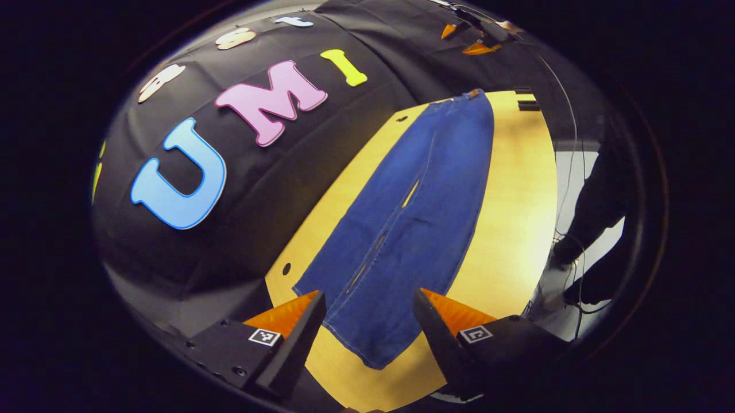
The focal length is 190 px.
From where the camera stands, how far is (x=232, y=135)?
41.3 centimetres

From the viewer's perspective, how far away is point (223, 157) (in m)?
0.411

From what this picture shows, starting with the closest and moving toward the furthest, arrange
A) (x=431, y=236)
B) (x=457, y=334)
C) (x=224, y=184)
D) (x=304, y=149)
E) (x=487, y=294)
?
(x=457, y=334)
(x=487, y=294)
(x=431, y=236)
(x=224, y=184)
(x=304, y=149)

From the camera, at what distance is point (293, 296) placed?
0.456m

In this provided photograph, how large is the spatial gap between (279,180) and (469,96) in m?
0.741

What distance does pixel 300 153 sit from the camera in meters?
0.599

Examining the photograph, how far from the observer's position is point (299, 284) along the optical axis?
47.0cm

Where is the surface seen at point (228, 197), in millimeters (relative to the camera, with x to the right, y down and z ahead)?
(-439, -46, 460)

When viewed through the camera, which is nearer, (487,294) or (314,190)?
(487,294)

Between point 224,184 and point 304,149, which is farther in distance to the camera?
point 304,149

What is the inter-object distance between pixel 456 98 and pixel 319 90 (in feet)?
1.669

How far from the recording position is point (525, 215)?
0.668 ft

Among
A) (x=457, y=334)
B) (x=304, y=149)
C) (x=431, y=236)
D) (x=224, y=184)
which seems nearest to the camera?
(x=457, y=334)

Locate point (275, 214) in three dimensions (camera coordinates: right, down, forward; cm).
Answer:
(-33.0, 1.9, 60.8)

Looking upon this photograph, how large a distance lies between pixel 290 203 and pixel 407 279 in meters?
0.522

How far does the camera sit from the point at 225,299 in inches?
17.39

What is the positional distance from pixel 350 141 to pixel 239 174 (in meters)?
0.457

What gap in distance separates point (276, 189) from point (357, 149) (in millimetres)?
384

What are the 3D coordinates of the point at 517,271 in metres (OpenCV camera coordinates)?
(0.204, 0.094, 0.173)

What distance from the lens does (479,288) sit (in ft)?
0.659

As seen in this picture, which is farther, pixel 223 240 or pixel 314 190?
pixel 314 190

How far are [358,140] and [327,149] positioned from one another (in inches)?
5.89

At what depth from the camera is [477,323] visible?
0.239 ft
